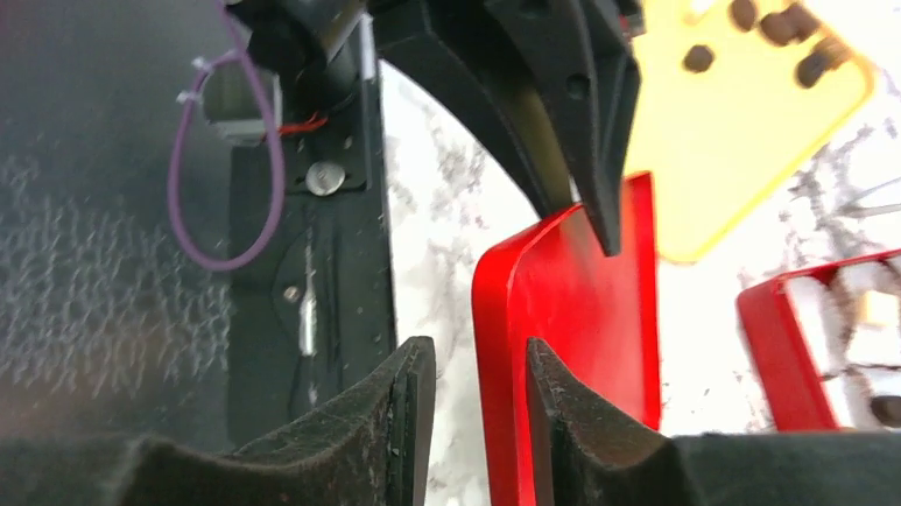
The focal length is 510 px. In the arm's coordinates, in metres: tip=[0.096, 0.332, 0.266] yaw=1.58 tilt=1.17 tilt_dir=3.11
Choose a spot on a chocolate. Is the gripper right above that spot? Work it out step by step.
Chocolate: at (894, 410)
Where the gripper would land: (479, 347)
Offset right in the image ≈ 0.341 m
Offset up in the image ≈ -0.010 m
Image right, in the arm's axes = (cos(yaw), sin(yaw)) = (cos(1.58), sin(1.58)) = (-0.009, 1.000)
Image up, in the arm's axes = (-sin(yaw), cos(yaw)) = (-1.000, -0.009)
Move = offset right × image right + offset up × image up = 0.341 × (-0.009, 1.000) + (-0.010) × (-1.000, -0.009) = (0.007, 0.341) m
Target = tip + move = (0.096, 0.332) + (0.007, 0.341) = (0.103, 0.673) m
Distance to move = √(0.007² + 0.341²) = 0.341 m
Lined up (within 0.02 m)? 0.341 ≥ 0.02, so no
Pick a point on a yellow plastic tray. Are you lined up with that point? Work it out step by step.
Yellow plastic tray: at (732, 125)
Where the gripper would land: (479, 347)
Offset right in the image ≈ 0.248 m
Offset up in the image ≈ 0.251 m
Image right, in the arm's axes = (cos(yaw), sin(yaw)) = (cos(1.58), sin(1.58)) = (-0.009, 1.000)
Image up, in the arm's axes = (-sin(yaw), cos(yaw)) = (-1.000, -0.009)
Move = offset right × image right + offset up × image up = 0.248 × (-0.009, 1.000) + 0.251 × (-1.000, -0.009) = (-0.253, 0.246) m
Target = tip + move = (0.096, 0.332) + (-0.253, 0.246) = (-0.157, 0.578) m
Distance to move = √((-0.253)² + 0.246²) = 0.353 m
Lined up (within 0.02 m)? 0.353 ≥ 0.02, so no
